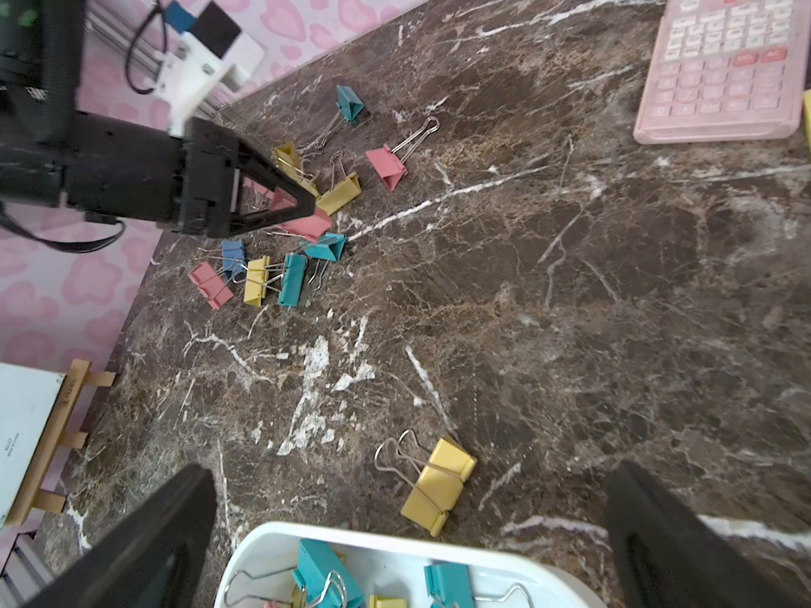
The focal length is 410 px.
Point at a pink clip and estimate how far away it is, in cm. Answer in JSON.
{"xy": [216, 291], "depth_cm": 49.4}
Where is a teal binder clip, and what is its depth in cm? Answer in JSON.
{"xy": [296, 261], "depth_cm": 43.2}
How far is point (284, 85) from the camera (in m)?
0.670
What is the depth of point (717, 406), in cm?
20.7
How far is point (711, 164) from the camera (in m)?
0.252
